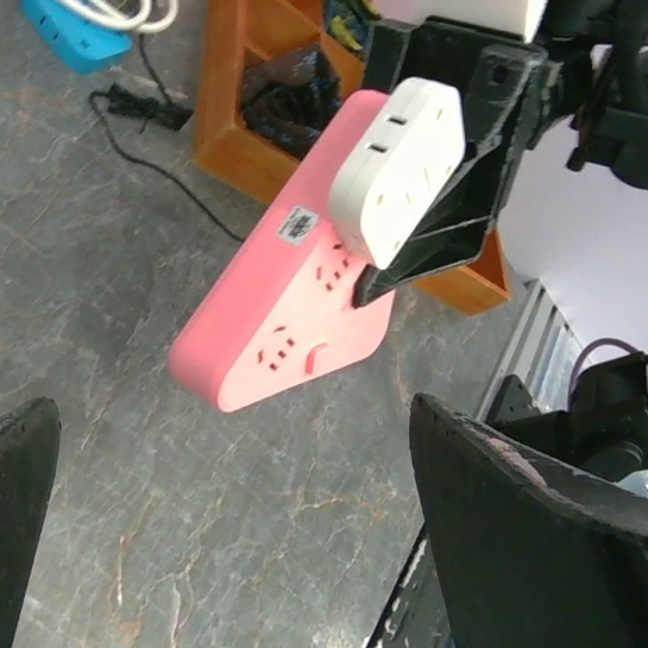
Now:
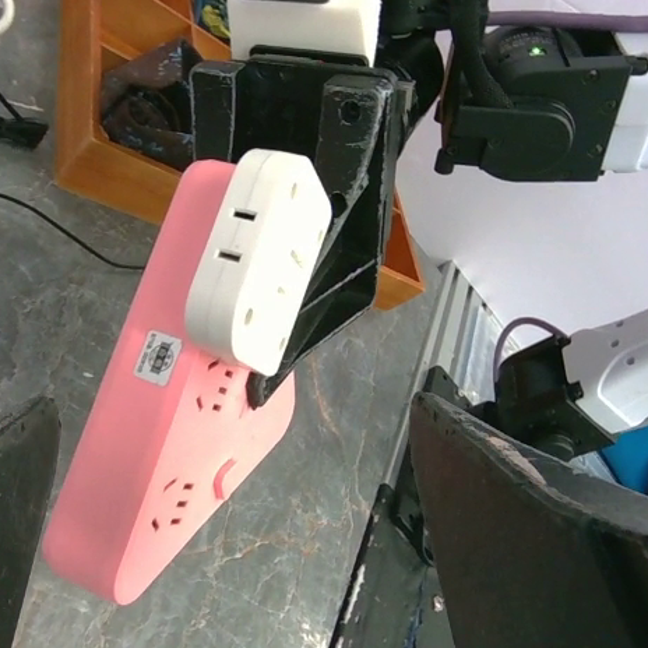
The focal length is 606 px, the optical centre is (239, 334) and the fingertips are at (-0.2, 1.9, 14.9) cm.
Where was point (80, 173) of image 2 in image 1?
[216, 155]
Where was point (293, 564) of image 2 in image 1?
[363, 524]
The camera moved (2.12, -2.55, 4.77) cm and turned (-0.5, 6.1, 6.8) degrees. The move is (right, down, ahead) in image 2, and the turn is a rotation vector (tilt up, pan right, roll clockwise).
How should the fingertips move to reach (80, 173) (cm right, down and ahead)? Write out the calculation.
Same point in image 1: (216, 155)
Lens distortion: small
With the camera's turn undone = (216, 155) rotated by (0.5, -6.1, -6.8) degrees = (129, 155)
Shift in x = 129 - 80 = 49 px
Pixels from centre = 129 - 239 = -110 px
Depth = (focal length * move right - pixels from centre * move ahead) / shift = (606 * 2.12 - (-110) * 4.77) / 49 = (1284.72 - (-524.7)) / 49 = 1809.42 / 49 = 36.9 cm
Right of the camera = (x - centre x) * depth / focal length = (80 - 239) * 36.9 / 606 = -9.7 cm
Down from the camera = (y - centre y) * depth / focal length = (173 - 334) * 36.9 / 606 = -9.8 cm
Offset = (right, down, depth) - fingertips = (-9.7, -9.8, 36.9) - (-0.2, 1.9, 14.9) = (-9.5, -11.7, 22.0) cm
Between the fingers? no
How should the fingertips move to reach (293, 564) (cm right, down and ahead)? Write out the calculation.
Same point in image 1: (363, 524)
Lens distortion: small
With the camera's turn undone = (363, 524) rotated by (0.5, -6.1, -6.8) degrees = (318, 503)
Shift in y = 503 - 564 = -61 px
Pixels from centre = 503 - 334 = 169 px
Depth = (focal length * move down - pixels from centre * move ahead) / shift = (606 * (-2.55) - 169 * 4.77) / (-61) = (-1545.3 - 806.13) / (-61) = -2351.43 / (-61) = 38.5 cm
Right of the camera = (x - centre x) * depth / focal length = (293 - 239) * 38.5 / 606 = 3.4 cm
Down from the camera = (y - centre y) * depth / focal length = (564 - 334) * 38.5 / 606 = 14.6 cm
Offset = (right, down, depth) - fingertips = (3.4, 14.6, 38.5) - (-0.2, 1.9, 14.9) = (3.6, 12.7, 23.6) cm
Between the fingers? no
